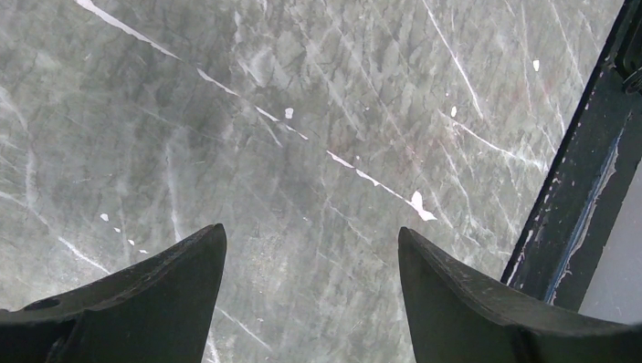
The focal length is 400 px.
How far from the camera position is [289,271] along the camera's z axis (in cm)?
27.6

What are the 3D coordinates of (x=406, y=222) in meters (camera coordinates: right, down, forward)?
(0.069, 0.033, 0.314)

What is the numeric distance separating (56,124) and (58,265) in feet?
0.256

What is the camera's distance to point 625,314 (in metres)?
0.456

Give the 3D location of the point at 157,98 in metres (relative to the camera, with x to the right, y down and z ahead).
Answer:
(-0.095, -0.049, 0.231)

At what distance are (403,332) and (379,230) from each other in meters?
0.093

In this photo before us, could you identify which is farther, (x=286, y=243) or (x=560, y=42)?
(x=560, y=42)

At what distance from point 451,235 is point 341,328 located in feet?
0.403

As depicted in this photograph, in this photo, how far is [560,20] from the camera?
0.364m

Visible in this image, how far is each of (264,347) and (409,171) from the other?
170mm

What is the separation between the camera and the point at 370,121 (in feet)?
0.954

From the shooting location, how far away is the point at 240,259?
0.857 feet

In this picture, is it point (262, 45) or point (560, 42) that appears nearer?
point (262, 45)

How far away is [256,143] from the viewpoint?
258mm

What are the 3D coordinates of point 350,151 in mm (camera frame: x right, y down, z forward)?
(21, -21, 287)

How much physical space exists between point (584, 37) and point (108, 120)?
1.386 feet

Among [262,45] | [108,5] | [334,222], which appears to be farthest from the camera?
[334,222]

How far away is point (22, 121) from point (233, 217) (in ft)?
0.405

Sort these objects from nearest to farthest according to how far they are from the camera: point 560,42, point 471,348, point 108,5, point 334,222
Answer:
point 471,348 → point 108,5 → point 334,222 → point 560,42

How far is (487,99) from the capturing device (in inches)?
13.23

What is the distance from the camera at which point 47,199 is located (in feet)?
0.701

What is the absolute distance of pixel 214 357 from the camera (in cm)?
26.0
